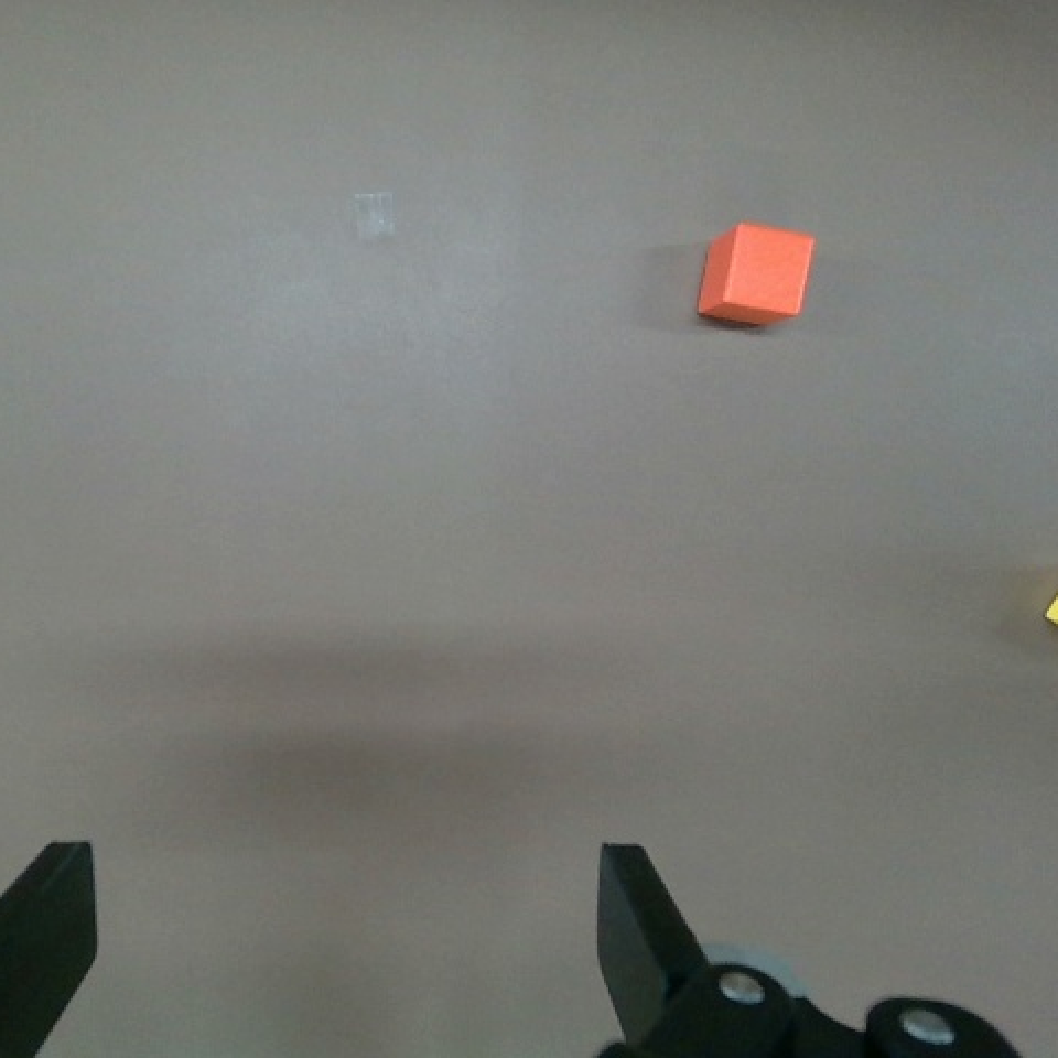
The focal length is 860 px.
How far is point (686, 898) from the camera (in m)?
0.62
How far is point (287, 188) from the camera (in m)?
0.56
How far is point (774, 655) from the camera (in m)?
0.60
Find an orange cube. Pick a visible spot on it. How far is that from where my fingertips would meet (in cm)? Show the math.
Where the fingertips would meet: at (350, 861), depth ≈ 16.4 cm
Orange cube: at (757, 265), depth ≈ 52.4 cm
Forward = object depth − fingertip depth = 52.4 − 16.4 = 36.0 cm
Right of the fingertips ≈ 22.8 cm
Down from the fingertips ≈ -23.1 cm
Distance = √(forward² + right² + down²) = √(36.0² + 22.8² + (-23.1)²) = 48.5 cm
